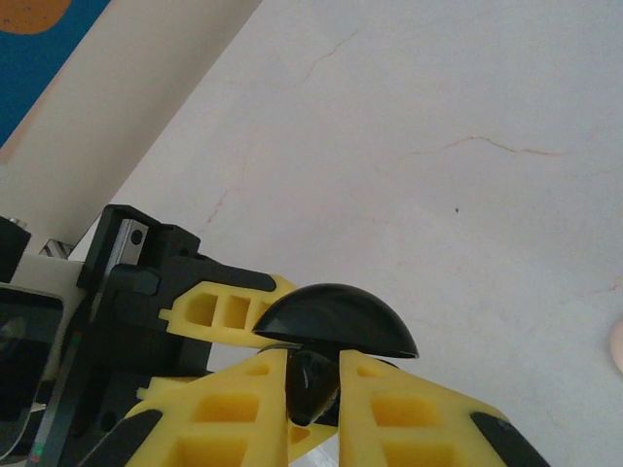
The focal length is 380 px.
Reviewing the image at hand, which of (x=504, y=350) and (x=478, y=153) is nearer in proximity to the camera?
(x=504, y=350)

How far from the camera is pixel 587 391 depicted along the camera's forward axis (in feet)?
0.788

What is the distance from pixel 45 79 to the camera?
1.642ft

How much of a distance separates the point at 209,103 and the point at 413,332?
41.6 cm

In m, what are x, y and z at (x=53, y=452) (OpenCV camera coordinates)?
(-0.081, 0.069, 0.120)

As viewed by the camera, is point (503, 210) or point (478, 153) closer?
point (503, 210)

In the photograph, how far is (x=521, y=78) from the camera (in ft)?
1.095

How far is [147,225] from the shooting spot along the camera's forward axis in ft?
0.509

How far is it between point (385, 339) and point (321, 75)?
413 mm

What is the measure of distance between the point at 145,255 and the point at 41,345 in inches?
1.95

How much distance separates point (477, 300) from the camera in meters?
0.288

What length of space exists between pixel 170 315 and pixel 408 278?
0.232 m

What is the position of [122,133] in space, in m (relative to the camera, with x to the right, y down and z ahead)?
(-0.297, -0.158, 0.601)

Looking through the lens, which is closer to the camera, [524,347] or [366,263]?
[524,347]

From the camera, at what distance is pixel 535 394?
252 millimetres

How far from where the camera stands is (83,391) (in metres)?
0.124

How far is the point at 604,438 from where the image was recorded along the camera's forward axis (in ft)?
0.752

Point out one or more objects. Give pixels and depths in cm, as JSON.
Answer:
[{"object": "case lid", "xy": [336, 316], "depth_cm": 10.1}, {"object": "pale pink disc", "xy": [617, 345], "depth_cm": 23.7}]
